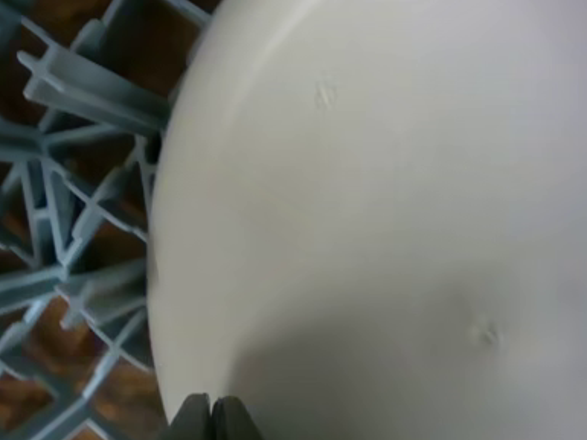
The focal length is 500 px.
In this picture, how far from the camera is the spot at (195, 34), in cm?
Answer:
18.6
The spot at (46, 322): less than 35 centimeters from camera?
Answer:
yep
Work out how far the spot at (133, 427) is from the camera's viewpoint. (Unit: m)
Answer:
0.191
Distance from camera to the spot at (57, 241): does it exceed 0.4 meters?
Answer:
nope
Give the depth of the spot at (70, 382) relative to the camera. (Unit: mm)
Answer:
193
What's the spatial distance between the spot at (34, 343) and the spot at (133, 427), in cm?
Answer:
5.5
